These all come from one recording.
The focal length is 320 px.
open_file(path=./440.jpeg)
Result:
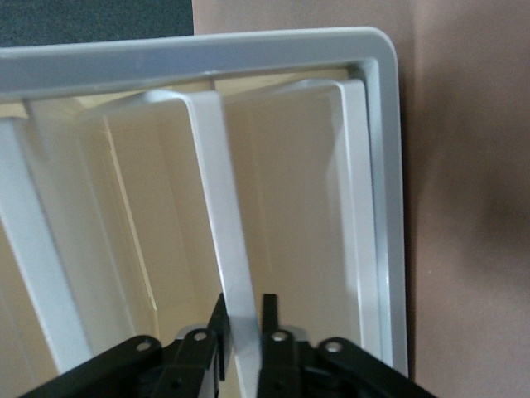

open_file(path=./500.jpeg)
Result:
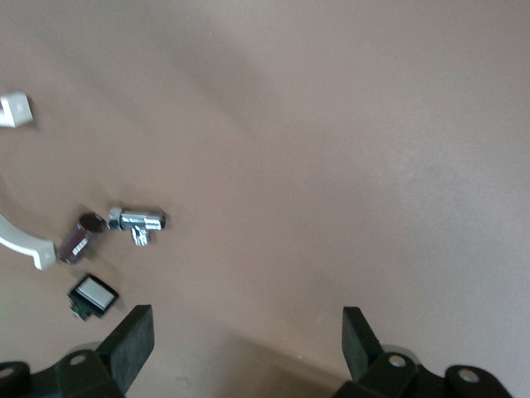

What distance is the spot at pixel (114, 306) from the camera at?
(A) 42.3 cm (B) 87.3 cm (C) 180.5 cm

(A) 42.3 cm

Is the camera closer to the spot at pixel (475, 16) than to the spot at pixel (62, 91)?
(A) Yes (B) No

(A) Yes

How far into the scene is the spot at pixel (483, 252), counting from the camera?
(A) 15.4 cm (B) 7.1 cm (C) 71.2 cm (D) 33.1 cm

(D) 33.1 cm

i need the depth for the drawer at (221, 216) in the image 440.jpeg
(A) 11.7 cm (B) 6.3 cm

(A) 11.7 cm

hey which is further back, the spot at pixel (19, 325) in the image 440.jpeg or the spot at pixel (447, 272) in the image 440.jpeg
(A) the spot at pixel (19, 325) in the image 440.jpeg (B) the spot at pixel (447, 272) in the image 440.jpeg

(A) the spot at pixel (19, 325) in the image 440.jpeg

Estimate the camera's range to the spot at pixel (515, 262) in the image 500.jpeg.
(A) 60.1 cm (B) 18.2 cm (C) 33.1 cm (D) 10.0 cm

(C) 33.1 cm

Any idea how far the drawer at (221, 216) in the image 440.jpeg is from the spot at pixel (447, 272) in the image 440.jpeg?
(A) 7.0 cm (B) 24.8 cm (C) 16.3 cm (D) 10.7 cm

(D) 10.7 cm

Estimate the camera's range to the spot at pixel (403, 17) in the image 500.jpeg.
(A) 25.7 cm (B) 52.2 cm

(A) 25.7 cm

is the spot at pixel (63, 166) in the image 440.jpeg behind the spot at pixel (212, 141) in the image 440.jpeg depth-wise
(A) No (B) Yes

(B) Yes

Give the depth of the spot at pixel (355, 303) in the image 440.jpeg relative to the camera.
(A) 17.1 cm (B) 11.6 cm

(A) 17.1 cm

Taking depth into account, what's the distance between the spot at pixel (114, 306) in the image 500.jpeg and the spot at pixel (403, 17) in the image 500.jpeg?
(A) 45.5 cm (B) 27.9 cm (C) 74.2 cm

(A) 45.5 cm

